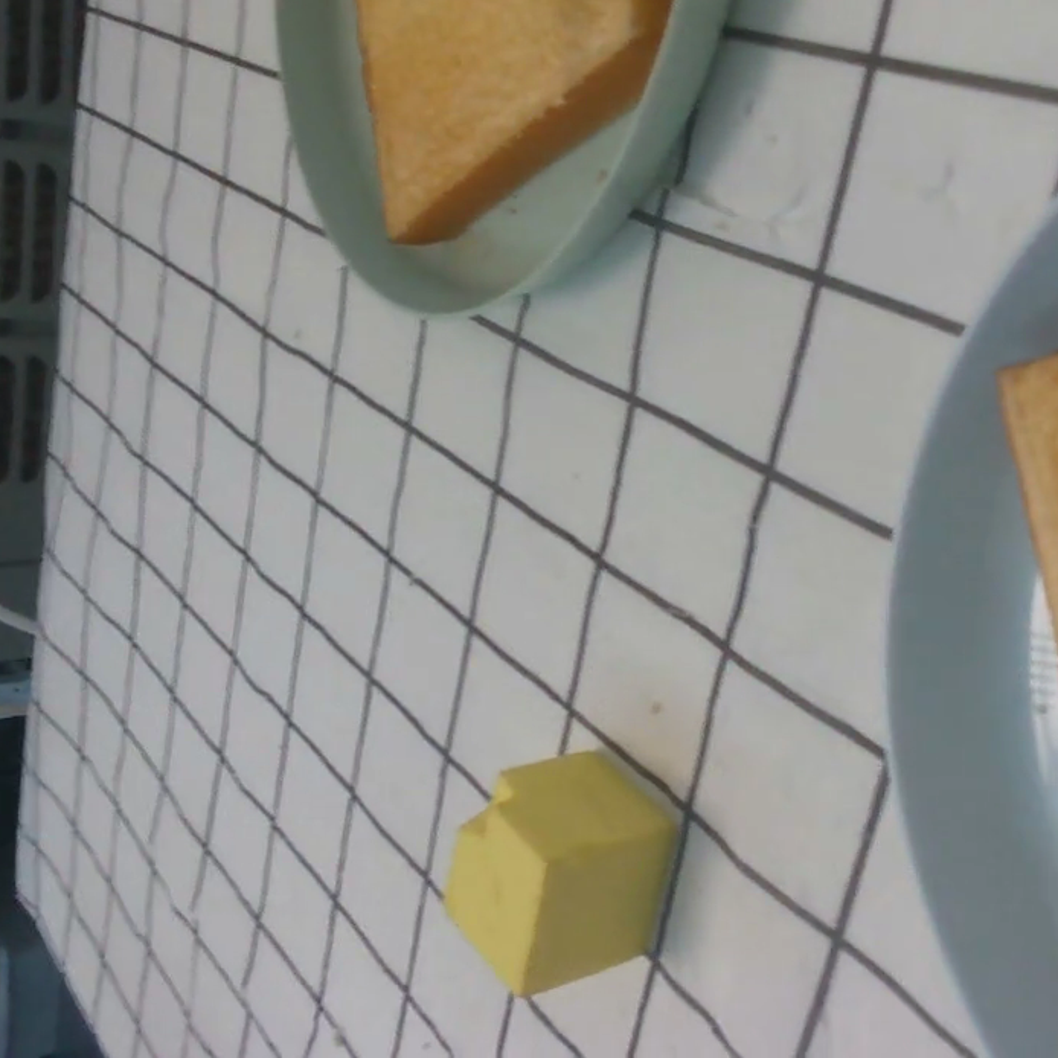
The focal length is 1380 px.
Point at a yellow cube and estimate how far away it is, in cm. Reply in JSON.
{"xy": [560, 862], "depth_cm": 29.3}
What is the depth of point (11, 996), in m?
3.417
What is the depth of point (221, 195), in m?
0.486
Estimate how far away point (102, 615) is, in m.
0.617
